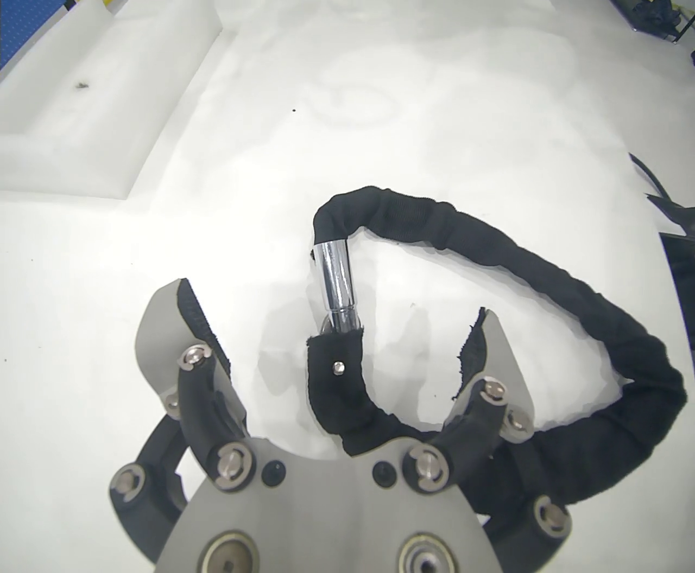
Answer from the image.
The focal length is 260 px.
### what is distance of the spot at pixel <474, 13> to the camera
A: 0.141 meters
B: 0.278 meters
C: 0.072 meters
B

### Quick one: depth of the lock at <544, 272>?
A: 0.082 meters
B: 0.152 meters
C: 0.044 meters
B

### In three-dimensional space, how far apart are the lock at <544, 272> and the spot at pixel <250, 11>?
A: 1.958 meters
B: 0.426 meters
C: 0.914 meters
B

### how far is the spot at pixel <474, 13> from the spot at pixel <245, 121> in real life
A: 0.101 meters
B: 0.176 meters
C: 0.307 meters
C

